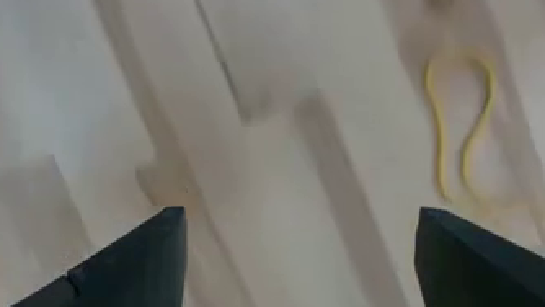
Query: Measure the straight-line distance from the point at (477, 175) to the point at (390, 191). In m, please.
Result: Best guess: 0.050 m.
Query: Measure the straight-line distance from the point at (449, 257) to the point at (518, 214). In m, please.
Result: Best guess: 0.223 m.
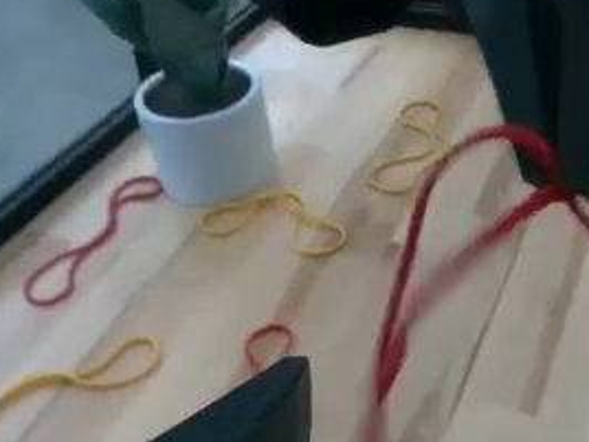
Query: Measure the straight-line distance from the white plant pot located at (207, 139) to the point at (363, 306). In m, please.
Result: Best guess: 0.170 m.
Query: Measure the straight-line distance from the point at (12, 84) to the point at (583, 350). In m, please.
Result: Best guess: 2.785 m.
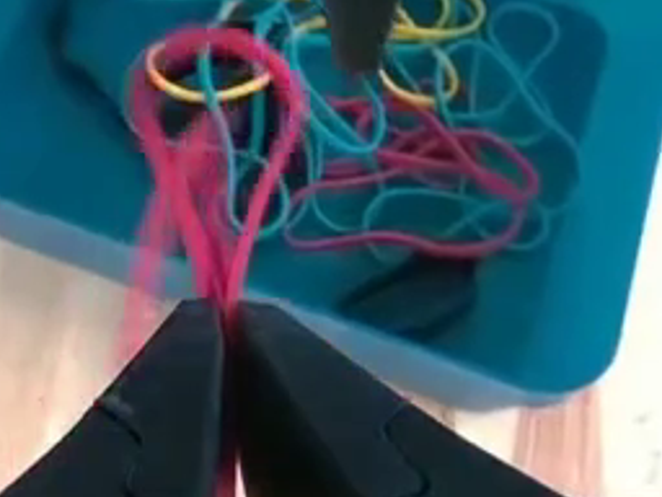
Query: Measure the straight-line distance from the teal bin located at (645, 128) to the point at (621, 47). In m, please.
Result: Best guess: 0.079 m.
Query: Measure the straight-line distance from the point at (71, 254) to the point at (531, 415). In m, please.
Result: Best guess: 0.159 m.
